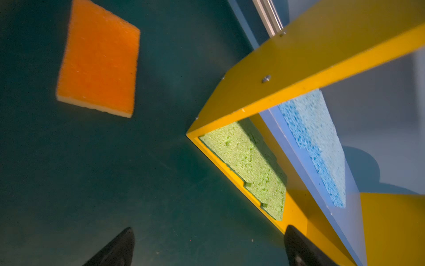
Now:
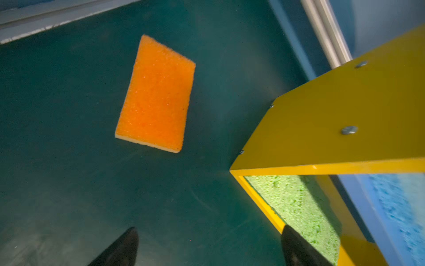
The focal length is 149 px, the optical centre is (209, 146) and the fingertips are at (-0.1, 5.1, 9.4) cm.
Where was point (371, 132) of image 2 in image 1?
[278, 76]
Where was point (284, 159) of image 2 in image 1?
[225, 111]
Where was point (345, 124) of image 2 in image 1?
[265, 74]
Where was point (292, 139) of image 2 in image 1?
[232, 96]
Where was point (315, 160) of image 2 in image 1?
[244, 104]
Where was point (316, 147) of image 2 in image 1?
[246, 96]
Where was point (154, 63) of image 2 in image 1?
[93, 25]
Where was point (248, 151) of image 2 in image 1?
[201, 115]
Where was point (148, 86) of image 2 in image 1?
[88, 48]
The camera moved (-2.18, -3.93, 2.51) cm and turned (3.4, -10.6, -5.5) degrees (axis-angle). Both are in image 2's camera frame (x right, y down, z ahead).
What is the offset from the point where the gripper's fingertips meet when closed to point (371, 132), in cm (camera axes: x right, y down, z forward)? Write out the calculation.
Match in image 1: (278, 76)
Lens distortion: small
Without the rotation = (278, 76) rotated by (-3.4, 10.6, 5.5) degrees = (320, 88)
Parallax in x = 320 - 371 = -51 px
Pixels from centre = 320 - 209 = 111 px
Depth = (focal length * move right - pixels from centre * move ahead) / parallax = (149 * (-2.18) - 111 * 2.51) / (-51) = (-324.82 - 278.61) / (-51) = -603.43 / (-51) = 11.8 cm
Right of the camera = (x - centre x) * depth / focal length = (371 - 209) * 11.8 / 149 = 12.8 cm
Down from the camera = (y - centre y) * depth / focal length = (132 - 146) * 11.8 / 149 = -1.1 cm
Offset = (right, down, depth) - fingertips = (12.8, -1.1, 11.8) - (-0.1, 5.1, 9.4) = (12.9, -6.2, 2.4) cm
Between the fingers? no
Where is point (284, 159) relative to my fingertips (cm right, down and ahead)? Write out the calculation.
Match in image 1: (225, 111)
Lens distortion: small, but non-square pixels can throw off triangulation
Estimated depth ~ 15.9 cm
Right of the camera ~ 8.1 cm
Down from the camera ~ 1.2 cm
Offset = (right, down, depth) - fingertips = (8.1, 1.2, 15.9) - (-0.1, 5.1, 9.4) = (8.2, -3.9, 6.5) cm
Between the fingers? no
